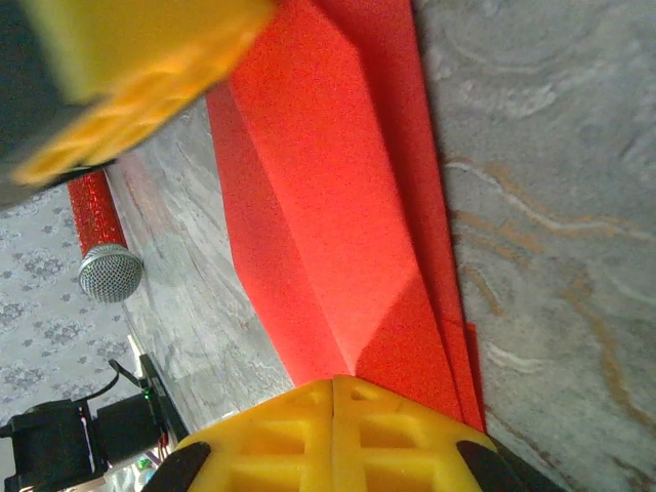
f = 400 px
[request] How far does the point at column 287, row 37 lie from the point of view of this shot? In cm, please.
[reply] 7.4 cm
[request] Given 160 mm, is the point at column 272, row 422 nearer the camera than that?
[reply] Yes
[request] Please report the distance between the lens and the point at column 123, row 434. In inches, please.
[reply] 16.3 in
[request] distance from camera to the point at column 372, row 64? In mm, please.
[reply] 64 mm
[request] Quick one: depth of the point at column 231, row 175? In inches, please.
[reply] 4.9 in
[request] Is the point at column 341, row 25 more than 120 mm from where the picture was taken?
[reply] No
